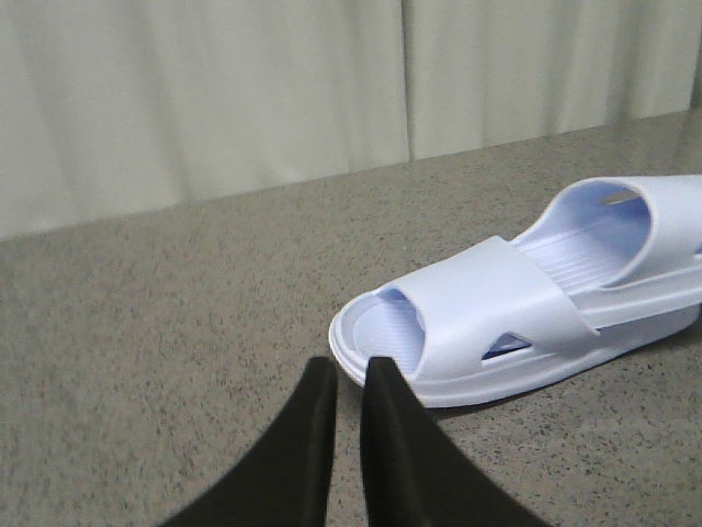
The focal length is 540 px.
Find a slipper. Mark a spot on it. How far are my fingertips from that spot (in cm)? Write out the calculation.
Where the fingertips would meet: pixel (349, 395), depth ≈ 11.6 cm
Slipper: pixel (502, 318), depth ≈ 28.2 cm
Ahead = object depth - fingertip depth = 28.2 - 11.6 = 16.6 cm
Right of the fingertips ≈ 7.9 cm
Down from the fingertips ≈ 0.7 cm
Straight-line distance = sqrt(ahead^2 + right^2 + down^2) = sqrt(16.6^2 + 7.9^2 + 0.7^2) = 18.4 cm
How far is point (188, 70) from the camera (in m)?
0.516
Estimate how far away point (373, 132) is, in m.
0.598
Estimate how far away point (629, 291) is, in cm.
28.8
